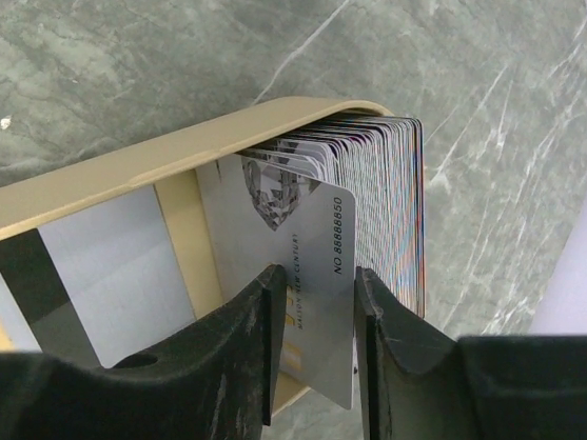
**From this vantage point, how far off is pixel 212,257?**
7.2 in

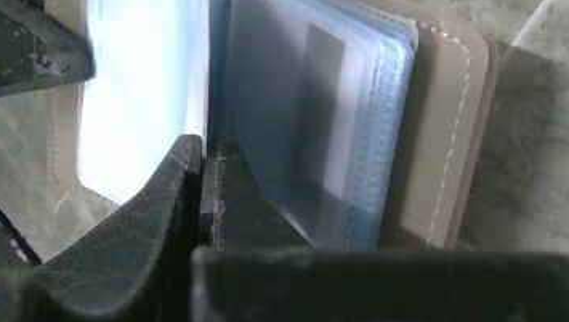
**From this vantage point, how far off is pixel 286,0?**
6.0 in

